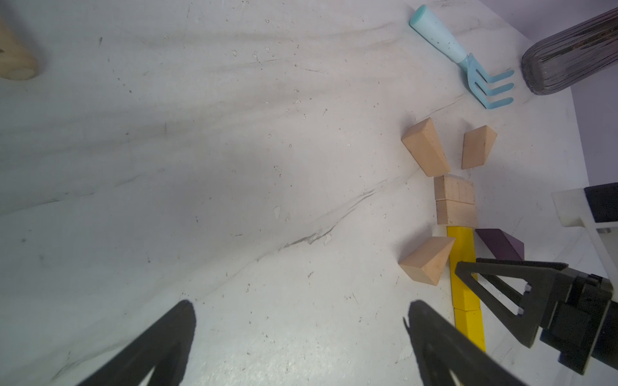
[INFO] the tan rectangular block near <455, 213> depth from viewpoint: 27.3 cm
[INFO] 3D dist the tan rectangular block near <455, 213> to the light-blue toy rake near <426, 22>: 25.1 cm
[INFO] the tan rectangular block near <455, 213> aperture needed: 2.9 cm
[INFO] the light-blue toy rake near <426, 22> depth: 30.3 cm
